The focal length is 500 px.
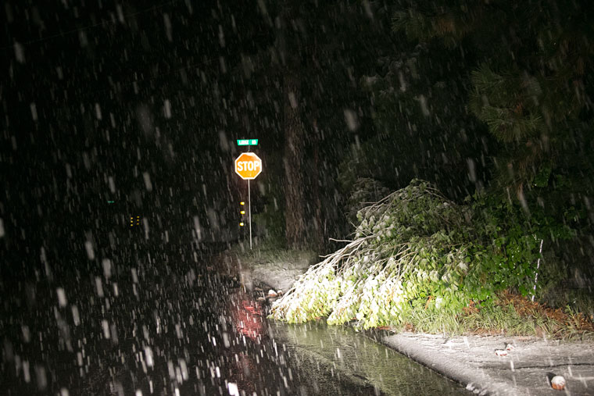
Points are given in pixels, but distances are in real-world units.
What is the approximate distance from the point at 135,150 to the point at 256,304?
3054 centimetres

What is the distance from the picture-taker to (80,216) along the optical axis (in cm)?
2702

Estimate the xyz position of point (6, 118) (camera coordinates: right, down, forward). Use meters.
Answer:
(-11.08, -3.04, 19.16)

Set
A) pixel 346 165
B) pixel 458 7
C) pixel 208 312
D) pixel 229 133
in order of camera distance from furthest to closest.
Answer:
pixel 229 133
pixel 346 165
pixel 208 312
pixel 458 7

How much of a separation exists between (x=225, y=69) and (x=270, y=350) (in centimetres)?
1447

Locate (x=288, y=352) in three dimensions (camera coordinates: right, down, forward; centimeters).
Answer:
(-11, 189, 612)

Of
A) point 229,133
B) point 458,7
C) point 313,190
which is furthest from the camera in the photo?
point 229,133

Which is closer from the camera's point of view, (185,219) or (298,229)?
(298,229)

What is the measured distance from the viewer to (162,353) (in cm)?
616

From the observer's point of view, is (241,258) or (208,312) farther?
(241,258)

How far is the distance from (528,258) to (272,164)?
1564 cm

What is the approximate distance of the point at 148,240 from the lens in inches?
1009

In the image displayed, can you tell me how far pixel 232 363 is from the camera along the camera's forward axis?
5.68 meters

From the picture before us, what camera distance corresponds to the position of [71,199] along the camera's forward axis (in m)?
29.5

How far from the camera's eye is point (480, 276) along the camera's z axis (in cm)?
643

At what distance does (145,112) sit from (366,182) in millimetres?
24456

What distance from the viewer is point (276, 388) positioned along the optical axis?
485 cm

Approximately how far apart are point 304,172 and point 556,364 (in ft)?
39.6

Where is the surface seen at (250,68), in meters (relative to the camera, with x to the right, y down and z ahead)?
(-1.50, -4.18, 16.19)

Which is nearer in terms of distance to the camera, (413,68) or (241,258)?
(413,68)

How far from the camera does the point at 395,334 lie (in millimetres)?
6812

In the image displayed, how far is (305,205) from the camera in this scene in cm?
1564

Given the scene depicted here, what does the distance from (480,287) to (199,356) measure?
11.6 feet
